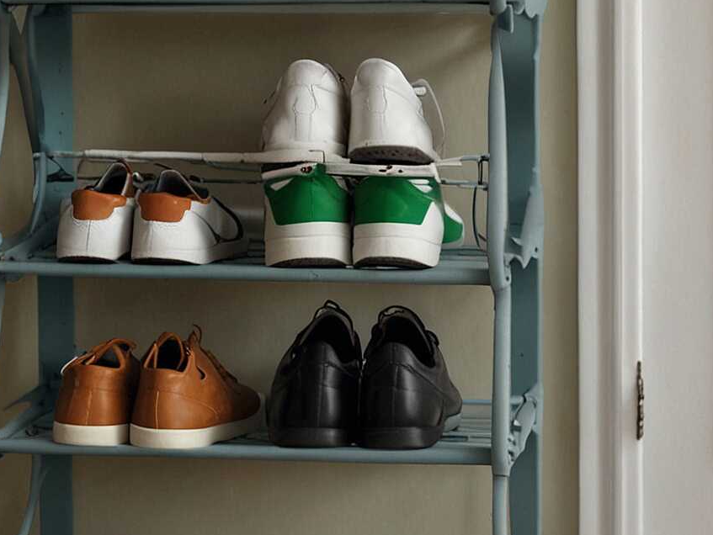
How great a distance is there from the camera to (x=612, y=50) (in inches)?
81.7

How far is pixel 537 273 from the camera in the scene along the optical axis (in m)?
2.04

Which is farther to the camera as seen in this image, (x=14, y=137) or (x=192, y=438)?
(x=14, y=137)

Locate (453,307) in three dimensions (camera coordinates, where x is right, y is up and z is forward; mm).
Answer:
(138, -58, 2114)

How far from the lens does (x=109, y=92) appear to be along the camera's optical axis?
7.06ft

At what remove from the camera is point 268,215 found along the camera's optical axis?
179 centimetres

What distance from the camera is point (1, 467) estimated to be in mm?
2191

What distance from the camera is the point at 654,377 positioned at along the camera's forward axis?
211cm

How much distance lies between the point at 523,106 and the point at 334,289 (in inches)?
14.6

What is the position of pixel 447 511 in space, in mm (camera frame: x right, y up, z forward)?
(132, -354, 2133)

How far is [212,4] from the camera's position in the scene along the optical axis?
6.05ft

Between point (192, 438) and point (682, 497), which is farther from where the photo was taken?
point (682, 497)

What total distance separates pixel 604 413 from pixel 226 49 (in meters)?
0.75

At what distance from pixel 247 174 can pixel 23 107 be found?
1.09 feet

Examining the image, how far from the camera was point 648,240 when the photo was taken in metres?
2.10

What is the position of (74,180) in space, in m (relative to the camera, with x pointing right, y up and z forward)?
(-0.39, 0.12, 2.02)

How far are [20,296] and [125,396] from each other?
438mm

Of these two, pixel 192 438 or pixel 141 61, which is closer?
pixel 192 438

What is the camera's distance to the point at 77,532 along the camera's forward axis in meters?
2.18

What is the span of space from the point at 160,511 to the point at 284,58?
693 mm

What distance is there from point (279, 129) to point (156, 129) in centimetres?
40
